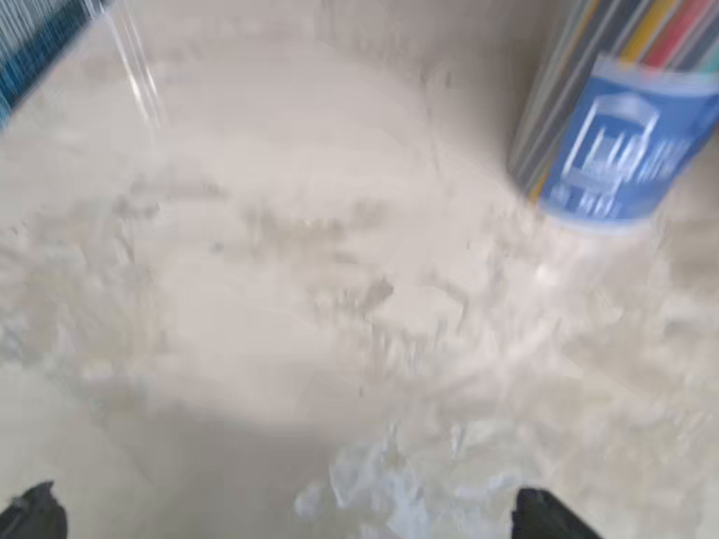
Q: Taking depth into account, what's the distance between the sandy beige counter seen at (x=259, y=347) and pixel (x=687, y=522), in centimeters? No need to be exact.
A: 14
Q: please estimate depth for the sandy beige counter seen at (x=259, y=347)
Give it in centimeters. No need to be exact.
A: 19
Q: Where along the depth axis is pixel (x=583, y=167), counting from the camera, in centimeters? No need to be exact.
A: 21
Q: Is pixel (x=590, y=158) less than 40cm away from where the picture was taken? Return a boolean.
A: True
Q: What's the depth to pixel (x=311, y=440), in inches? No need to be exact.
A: 7
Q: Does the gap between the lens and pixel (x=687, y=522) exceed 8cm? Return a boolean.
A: True
